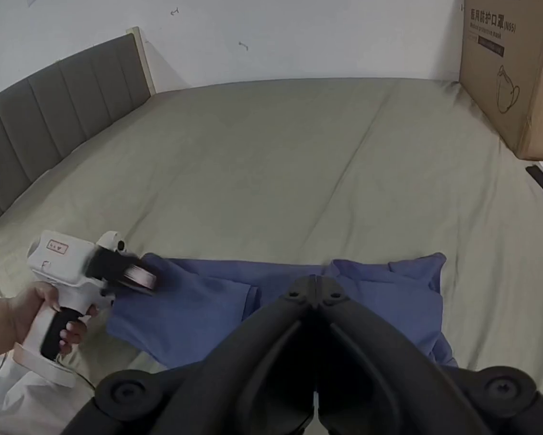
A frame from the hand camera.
The straight-line distance between the surface at (488, 206) and the surface at (307, 202) is 33 centimeters.
The photo places the surface at (511, 17) at a depth of 34 centimeters.
The estimated depth of the surface at (530, 208) from the camera is 34 centimeters.
Along the camera's viewing axis, the surface at (444, 164) is 47 centimeters out.
Along the camera's viewing axis, the surface at (104, 151) is 82 centimeters out.
From the lens, the surface at (307, 202) is about 47 centimeters away.
The estimated distance from the surface at (511, 17) to the surface at (530, 208) is 48 centimeters.
Judging by eye, the surface at (488, 206) is 37 centimeters from the camera.
